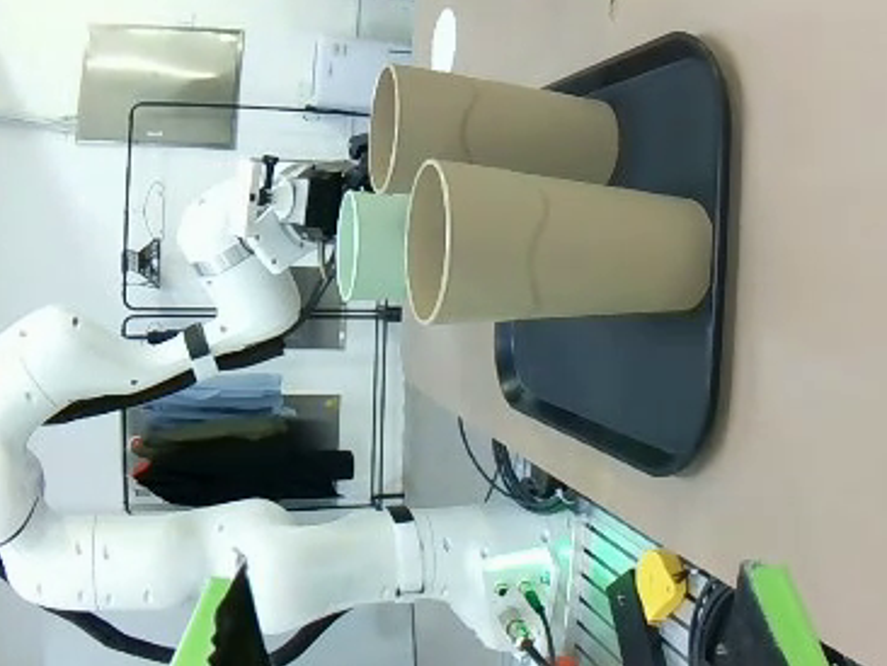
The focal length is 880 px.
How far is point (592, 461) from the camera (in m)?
0.624
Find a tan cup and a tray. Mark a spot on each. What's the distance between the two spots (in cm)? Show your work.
Tan cup: at (427, 115), depth ~ 55.2 cm
Tray: at (626, 383), depth ~ 57.6 cm
Offset in the image plane ~ 21.6 cm
Depth offset = 57.6 - 55.2 = 2.4 cm
Distance = sqrt(offset in the image plane**2 + depth offset**2) = sqrt(21.6**2 + 2.4**2) = 21.7 cm
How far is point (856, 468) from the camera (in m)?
0.368
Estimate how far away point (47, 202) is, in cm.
400.0
